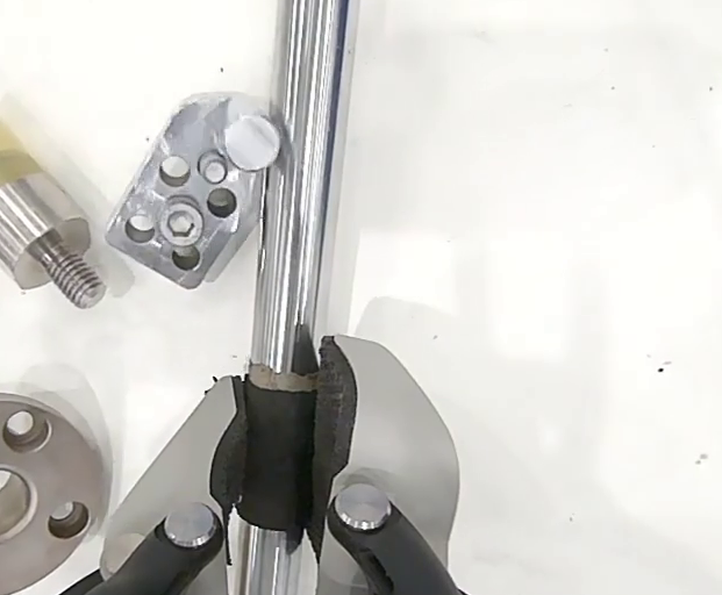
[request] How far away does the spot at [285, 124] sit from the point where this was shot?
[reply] 10.9 centimetres
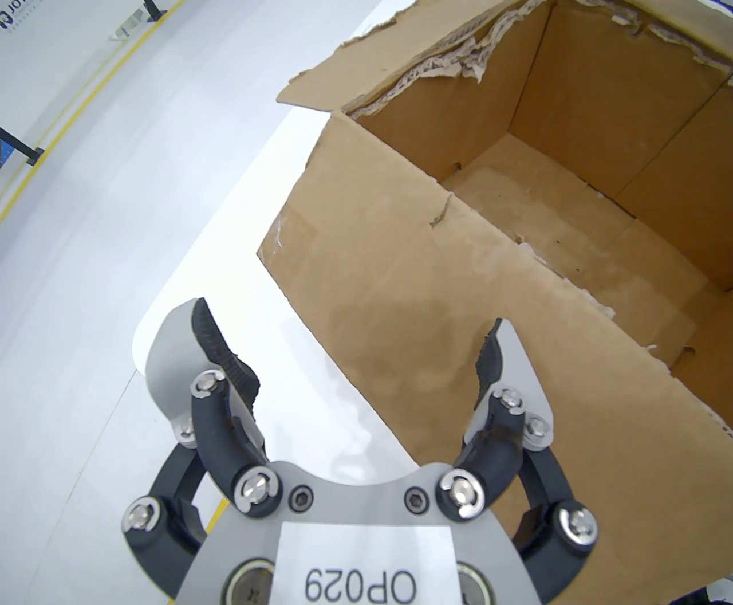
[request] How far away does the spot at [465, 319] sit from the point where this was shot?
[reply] 12.1 centimetres
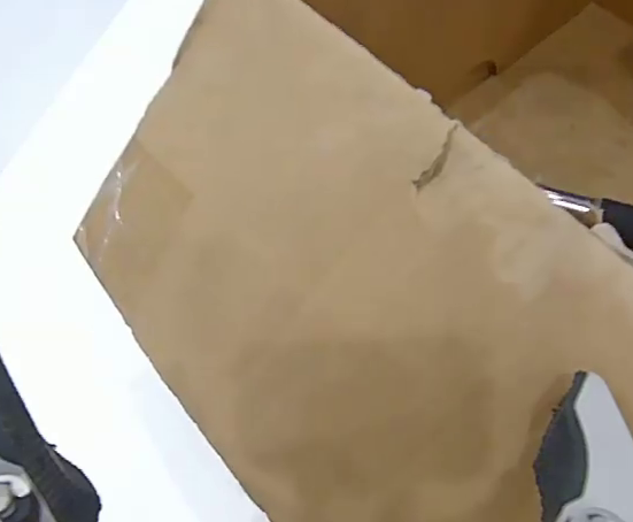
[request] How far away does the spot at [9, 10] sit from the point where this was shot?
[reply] 145.1 centimetres
